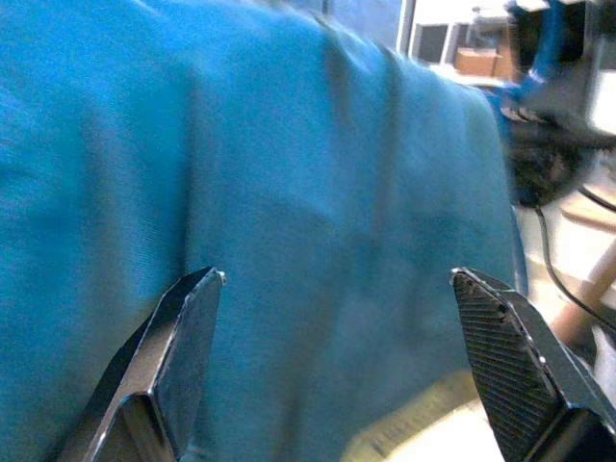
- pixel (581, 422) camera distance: 6.3 centimetres.
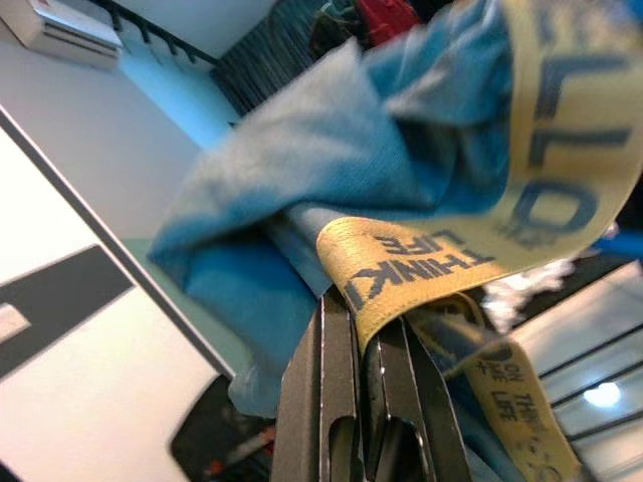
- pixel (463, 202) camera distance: 12.5 centimetres.
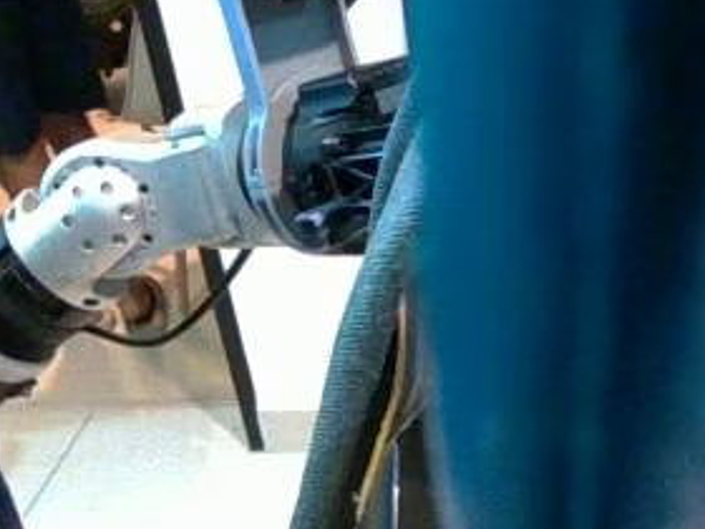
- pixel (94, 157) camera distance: 43.1 centimetres.
